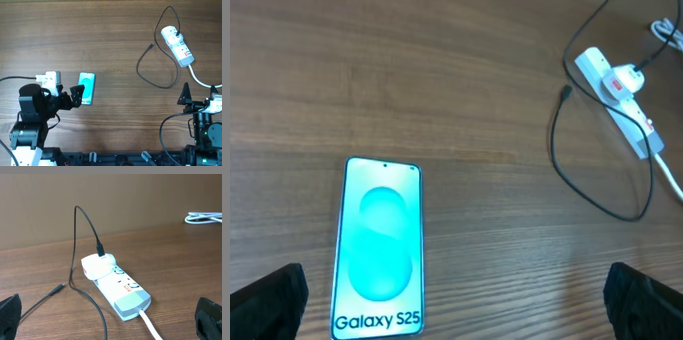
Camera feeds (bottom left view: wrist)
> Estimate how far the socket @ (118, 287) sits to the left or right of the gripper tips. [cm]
1.8 cm right.
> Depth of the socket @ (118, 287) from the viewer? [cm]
About 34.3 cm.
